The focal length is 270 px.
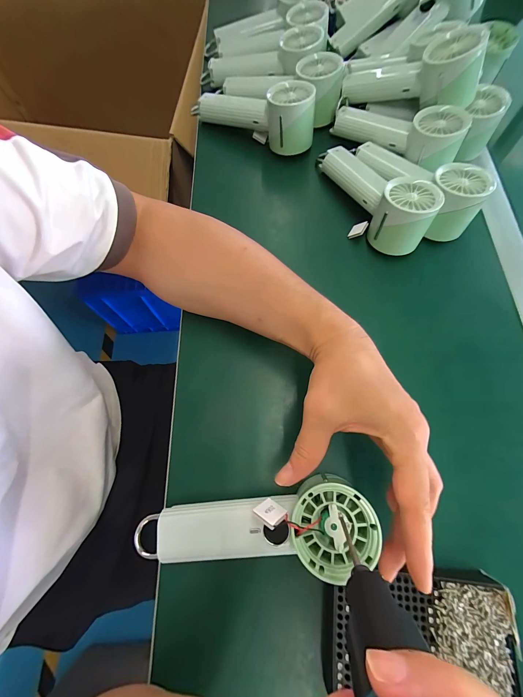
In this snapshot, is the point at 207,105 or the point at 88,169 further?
the point at 207,105

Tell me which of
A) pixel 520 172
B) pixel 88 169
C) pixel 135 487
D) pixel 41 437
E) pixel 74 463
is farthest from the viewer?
pixel 520 172

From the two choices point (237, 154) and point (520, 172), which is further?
point (520, 172)

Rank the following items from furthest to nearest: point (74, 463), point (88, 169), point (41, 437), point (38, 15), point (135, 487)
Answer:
point (38, 15) > point (135, 487) > point (74, 463) > point (41, 437) > point (88, 169)

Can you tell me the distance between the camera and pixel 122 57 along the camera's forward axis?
2.450 feet

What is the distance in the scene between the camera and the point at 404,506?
0.566ft

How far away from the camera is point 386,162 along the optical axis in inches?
14.17

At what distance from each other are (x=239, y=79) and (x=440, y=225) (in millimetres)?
371

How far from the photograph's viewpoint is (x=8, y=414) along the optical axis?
0.241 m

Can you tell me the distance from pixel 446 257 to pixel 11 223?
1.431 ft

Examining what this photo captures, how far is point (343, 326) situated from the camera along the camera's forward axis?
0.218 meters

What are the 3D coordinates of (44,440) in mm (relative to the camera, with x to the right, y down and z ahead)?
(-217, 92, 274)

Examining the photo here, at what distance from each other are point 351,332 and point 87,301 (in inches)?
35.36

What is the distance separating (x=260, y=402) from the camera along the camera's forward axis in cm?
29.1

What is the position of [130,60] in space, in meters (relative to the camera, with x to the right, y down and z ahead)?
(-0.357, -0.785, 0.748)

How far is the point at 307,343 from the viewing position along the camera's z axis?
0.753 feet

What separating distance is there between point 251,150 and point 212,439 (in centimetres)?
41.5

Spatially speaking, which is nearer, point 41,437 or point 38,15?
point 41,437

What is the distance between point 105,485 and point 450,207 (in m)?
0.515

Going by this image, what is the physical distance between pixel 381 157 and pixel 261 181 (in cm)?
16.3

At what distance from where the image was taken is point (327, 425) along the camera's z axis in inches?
7.62

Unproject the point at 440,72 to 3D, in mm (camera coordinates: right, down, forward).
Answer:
(207, -318, 316)

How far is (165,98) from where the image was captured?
30.31 inches
